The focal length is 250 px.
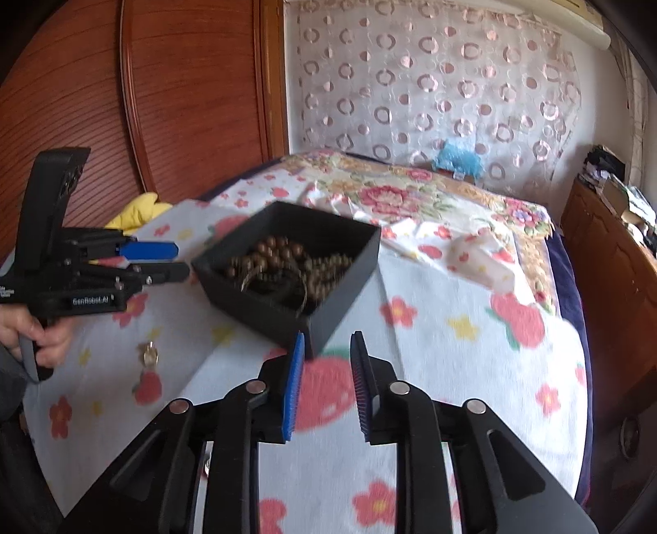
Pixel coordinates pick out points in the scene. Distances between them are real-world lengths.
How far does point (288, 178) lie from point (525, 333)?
1062 millimetres

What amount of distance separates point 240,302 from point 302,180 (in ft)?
3.229

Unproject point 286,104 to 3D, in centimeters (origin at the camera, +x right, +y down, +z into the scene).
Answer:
(-37.2, -154.5, 186.5)

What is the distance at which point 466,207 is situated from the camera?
94.8 centimetres

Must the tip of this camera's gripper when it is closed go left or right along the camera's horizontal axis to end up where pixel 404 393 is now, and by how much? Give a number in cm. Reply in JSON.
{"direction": "right", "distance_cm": 2.4}

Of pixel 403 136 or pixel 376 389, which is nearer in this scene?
pixel 376 389

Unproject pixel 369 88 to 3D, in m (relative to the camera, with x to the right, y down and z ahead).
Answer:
(0.323, -1.437, 1.524)

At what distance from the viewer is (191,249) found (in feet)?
1.008

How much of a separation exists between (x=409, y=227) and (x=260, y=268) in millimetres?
686

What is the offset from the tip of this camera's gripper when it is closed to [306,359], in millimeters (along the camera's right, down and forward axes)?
(-18, 28, 61)

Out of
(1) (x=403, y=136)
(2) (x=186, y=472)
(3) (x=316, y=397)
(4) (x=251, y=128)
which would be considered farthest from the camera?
(1) (x=403, y=136)

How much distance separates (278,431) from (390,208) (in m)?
0.955

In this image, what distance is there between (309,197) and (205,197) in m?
0.438

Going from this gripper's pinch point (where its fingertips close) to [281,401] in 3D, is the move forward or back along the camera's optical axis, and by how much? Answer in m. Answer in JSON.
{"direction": "back", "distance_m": 0.055}

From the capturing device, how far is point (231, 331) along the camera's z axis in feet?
0.700

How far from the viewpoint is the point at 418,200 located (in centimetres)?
99.2

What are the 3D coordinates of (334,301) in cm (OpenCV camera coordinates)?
(0.5, 1.7, 18.0)

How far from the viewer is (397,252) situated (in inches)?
28.01

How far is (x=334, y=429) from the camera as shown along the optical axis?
0.498ft

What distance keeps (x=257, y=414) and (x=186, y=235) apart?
1.121 ft

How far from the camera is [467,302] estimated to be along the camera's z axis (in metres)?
0.228

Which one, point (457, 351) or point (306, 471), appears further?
point (457, 351)

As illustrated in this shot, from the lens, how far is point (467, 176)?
1.483 meters

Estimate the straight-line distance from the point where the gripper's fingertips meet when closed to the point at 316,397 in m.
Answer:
0.066

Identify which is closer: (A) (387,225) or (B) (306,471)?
(B) (306,471)

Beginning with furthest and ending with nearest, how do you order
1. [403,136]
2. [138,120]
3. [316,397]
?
[403,136]
[138,120]
[316,397]

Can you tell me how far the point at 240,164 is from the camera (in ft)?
3.664
